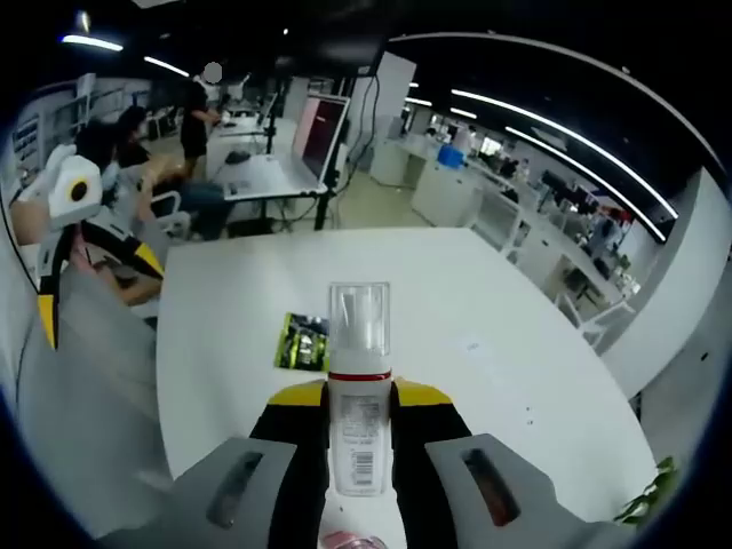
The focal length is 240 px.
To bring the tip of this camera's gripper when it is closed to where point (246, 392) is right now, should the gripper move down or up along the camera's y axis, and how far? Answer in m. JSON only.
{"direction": "down", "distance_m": 0.116}

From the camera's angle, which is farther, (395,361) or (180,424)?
(395,361)

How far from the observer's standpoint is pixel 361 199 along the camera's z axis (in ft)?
9.737

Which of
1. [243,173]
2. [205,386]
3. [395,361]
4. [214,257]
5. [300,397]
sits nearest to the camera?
[300,397]

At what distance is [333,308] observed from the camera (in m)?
0.104

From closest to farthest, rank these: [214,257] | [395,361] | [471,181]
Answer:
[395,361]
[214,257]
[471,181]

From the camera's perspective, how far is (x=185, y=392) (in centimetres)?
25.9

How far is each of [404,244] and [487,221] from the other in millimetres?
1426

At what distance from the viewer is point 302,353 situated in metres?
0.378

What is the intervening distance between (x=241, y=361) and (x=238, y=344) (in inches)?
1.34

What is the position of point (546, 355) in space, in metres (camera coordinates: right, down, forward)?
(0.521, 0.224, 0.512)

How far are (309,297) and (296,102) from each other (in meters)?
4.953

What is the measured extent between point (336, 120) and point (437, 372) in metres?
0.596

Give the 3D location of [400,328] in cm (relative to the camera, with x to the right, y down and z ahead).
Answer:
(7.9, 10.7, 47.9)

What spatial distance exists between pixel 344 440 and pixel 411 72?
16.773 ft

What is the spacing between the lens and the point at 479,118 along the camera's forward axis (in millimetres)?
3769

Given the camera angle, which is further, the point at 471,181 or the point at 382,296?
the point at 471,181

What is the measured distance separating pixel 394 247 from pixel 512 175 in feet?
15.281

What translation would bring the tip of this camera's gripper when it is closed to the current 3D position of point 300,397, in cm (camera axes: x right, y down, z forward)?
(-3.6, -0.6, -4.1)

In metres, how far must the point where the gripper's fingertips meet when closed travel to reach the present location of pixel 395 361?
0.305

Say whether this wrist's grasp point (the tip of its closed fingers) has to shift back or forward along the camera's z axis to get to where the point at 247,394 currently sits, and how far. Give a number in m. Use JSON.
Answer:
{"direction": "forward", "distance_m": 0.170}

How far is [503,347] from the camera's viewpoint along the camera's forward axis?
503mm

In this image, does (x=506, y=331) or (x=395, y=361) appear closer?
(x=395, y=361)

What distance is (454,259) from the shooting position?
0.782 meters

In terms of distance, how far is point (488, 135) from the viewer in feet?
12.662

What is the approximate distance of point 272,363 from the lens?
0.351 meters

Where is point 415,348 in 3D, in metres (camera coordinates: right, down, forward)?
(0.105, 0.140, 0.447)
